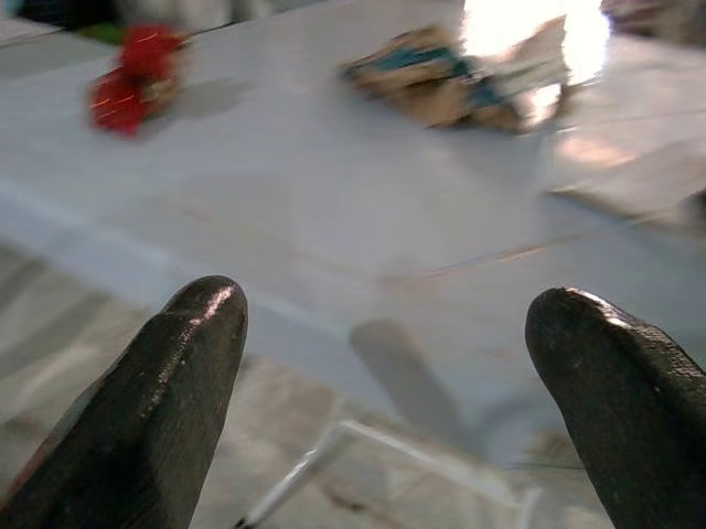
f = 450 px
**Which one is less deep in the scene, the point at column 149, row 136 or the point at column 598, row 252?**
Pretty sure it's the point at column 598, row 252.

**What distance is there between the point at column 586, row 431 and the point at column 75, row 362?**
Looks like 109.8cm.

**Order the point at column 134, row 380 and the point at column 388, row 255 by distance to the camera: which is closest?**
The point at column 134, row 380 is nearer the lens.

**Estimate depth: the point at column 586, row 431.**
8.1cm, roughly.

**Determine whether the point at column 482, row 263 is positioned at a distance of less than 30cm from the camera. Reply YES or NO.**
YES

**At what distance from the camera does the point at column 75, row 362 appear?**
Approximately 95.8cm.

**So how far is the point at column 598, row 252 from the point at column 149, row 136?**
Somewhere around 24.2cm.

